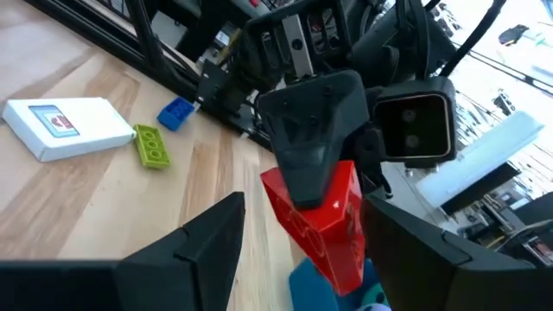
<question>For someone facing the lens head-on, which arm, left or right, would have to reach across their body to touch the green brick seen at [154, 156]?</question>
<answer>left</answer>
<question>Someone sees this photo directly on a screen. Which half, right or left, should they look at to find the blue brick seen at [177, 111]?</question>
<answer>left</answer>
